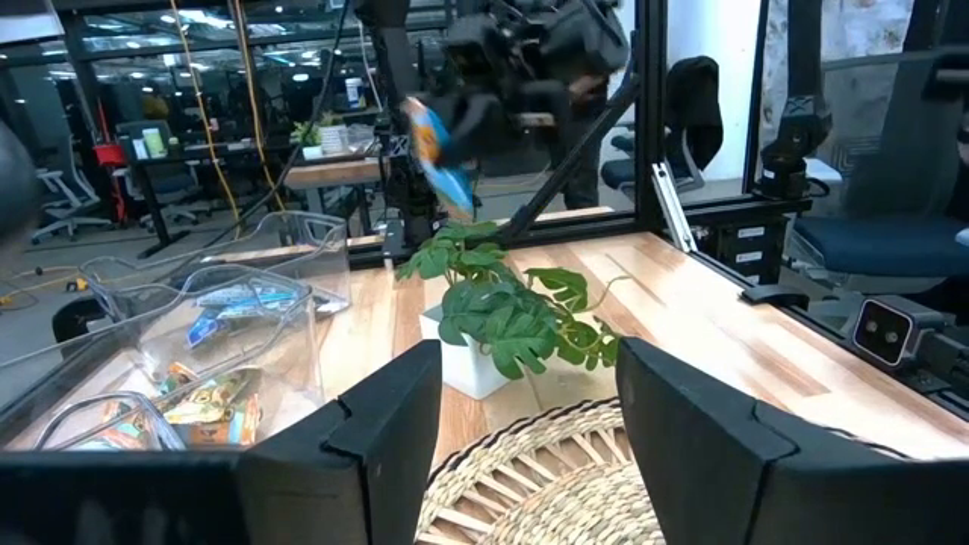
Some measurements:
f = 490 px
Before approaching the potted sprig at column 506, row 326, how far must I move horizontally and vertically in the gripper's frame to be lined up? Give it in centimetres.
0.1 cm to the right / 8.9 cm down

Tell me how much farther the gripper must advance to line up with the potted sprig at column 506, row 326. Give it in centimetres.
20.5 cm

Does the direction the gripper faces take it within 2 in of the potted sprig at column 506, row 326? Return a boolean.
false

